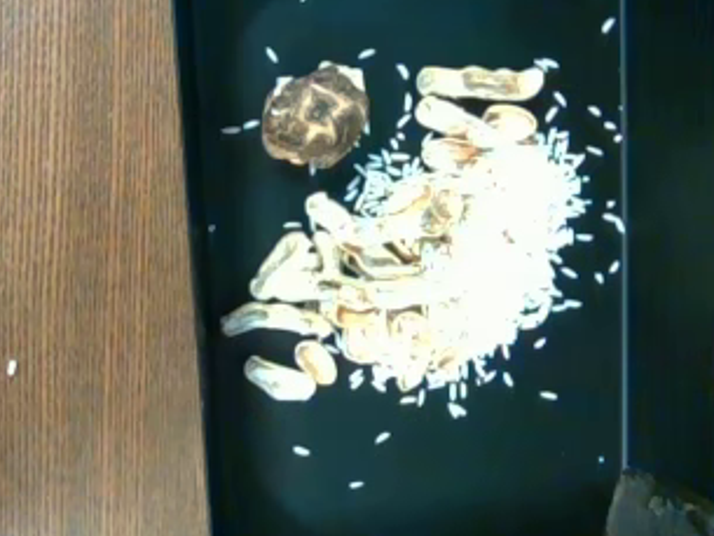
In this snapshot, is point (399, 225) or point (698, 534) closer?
point (698, 534)

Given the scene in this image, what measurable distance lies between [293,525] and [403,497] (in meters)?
0.045

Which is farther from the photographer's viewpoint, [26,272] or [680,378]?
[680,378]

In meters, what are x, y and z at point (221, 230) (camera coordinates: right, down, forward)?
(-0.050, -0.014, 0.274)

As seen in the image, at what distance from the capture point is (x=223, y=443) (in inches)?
11.25

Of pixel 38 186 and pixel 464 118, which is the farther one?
pixel 464 118

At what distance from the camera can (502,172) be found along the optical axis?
0.980 ft

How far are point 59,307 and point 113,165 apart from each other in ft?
0.182

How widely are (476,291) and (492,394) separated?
44mm

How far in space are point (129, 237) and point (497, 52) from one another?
154 millimetres

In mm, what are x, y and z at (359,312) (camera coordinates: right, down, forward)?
(0, 17, 289)

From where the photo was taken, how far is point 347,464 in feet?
0.987

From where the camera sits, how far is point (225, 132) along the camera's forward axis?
270 mm

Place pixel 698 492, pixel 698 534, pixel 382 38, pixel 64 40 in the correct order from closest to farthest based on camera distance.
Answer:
pixel 698 534, pixel 64 40, pixel 382 38, pixel 698 492

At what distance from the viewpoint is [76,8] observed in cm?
25.2

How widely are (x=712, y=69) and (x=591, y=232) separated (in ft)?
0.236

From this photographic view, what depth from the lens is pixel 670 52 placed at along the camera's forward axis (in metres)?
0.295

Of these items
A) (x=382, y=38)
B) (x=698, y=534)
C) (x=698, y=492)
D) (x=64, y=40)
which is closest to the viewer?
(x=698, y=534)

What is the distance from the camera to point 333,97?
0.259m

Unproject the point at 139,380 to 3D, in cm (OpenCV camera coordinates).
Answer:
(-8.1, 4.2, 27.6)

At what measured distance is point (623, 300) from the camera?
324 millimetres

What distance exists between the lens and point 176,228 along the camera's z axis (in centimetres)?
27.2

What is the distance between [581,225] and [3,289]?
22.2 centimetres
